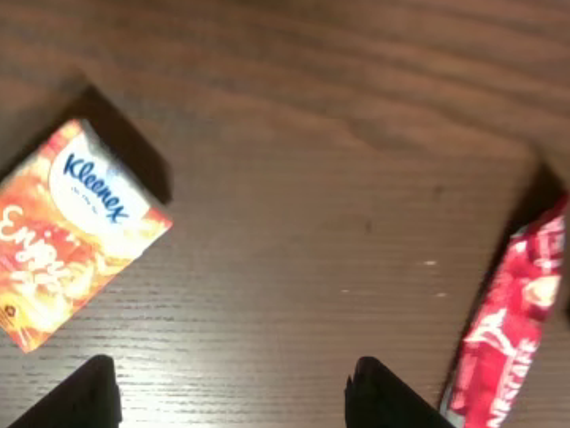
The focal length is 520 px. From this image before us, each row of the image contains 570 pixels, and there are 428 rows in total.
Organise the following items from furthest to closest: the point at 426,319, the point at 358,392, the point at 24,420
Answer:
the point at 426,319 > the point at 358,392 > the point at 24,420

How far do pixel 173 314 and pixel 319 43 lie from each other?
132 mm

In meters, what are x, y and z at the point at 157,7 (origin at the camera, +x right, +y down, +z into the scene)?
(-0.051, -0.082, 0.197)

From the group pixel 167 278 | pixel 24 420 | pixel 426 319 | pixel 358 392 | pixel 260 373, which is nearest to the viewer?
pixel 24 420

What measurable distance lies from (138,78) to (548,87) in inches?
7.52

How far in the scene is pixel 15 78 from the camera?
18.6cm

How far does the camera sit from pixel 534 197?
0.870 feet

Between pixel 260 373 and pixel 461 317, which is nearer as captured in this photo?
pixel 260 373

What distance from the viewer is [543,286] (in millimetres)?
259

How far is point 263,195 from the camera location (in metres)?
0.224

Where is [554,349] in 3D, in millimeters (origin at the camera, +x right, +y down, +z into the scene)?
(141, 71, 288)

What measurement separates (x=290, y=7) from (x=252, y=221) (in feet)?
0.299

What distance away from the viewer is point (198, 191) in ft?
0.707

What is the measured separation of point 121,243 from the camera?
0.180m

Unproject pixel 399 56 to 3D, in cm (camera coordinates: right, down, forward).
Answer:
(5.0, -6.9, 23.1)

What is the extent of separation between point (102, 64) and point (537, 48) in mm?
197

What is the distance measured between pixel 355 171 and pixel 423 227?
0.146ft

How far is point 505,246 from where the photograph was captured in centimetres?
26.6

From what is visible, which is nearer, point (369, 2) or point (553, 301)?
point (369, 2)

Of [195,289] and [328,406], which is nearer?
[195,289]

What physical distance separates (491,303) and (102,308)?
0.599 feet

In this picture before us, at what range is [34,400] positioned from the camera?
0.695ft

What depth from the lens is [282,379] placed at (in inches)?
9.62
